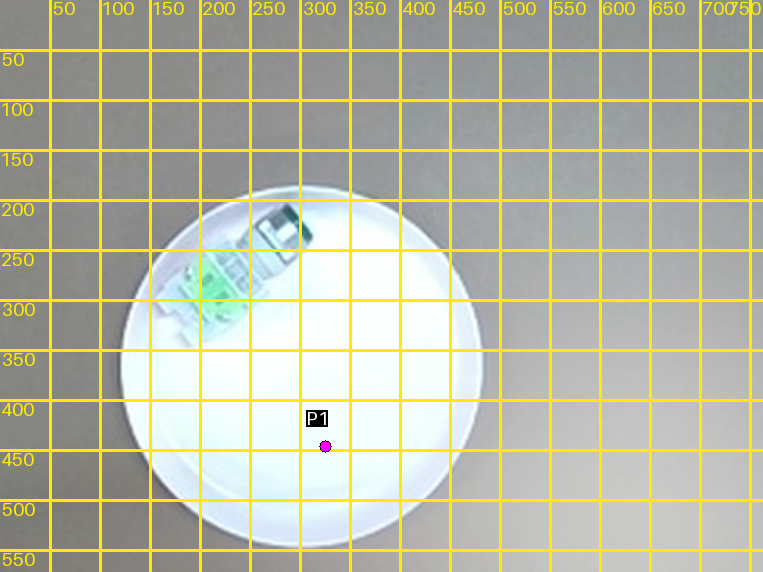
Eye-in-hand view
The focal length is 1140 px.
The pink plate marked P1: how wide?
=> 0.187 metres
